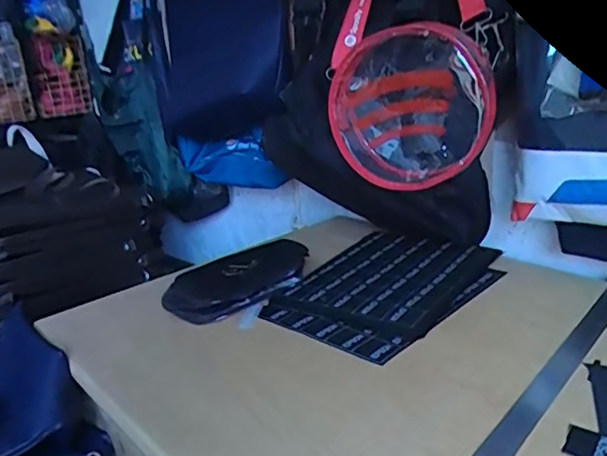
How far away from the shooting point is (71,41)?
1.486 meters

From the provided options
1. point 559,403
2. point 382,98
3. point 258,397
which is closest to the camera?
point 559,403

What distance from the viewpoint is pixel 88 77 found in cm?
161.2

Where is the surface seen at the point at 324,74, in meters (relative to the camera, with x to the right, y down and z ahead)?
(0.030, -0.213, 0.778)

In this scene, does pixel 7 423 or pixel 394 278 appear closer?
pixel 7 423

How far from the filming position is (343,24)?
30.98 inches

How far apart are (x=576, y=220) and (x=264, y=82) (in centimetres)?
51.9

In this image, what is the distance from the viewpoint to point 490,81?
688mm

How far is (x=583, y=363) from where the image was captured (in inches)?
22.09

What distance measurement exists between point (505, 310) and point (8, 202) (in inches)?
41.44

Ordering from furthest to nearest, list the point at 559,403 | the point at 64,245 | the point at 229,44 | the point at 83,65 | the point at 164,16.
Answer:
the point at 83,65, the point at 229,44, the point at 164,16, the point at 64,245, the point at 559,403

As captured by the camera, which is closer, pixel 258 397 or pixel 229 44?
pixel 258 397

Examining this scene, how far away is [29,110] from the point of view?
1474 millimetres

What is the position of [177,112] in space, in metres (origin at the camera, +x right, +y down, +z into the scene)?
(-0.260, -0.238, 1.158)

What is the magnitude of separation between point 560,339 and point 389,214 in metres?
0.363

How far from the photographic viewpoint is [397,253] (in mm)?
869

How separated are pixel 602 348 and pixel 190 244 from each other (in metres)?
1.134

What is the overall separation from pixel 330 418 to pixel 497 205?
486 mm

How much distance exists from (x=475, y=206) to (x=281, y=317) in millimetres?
344

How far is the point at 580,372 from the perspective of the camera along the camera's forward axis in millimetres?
551

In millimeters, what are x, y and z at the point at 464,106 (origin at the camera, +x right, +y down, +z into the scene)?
(214, -161, 744)

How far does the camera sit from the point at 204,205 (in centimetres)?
140.4

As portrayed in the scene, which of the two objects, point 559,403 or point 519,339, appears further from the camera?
point 519,339
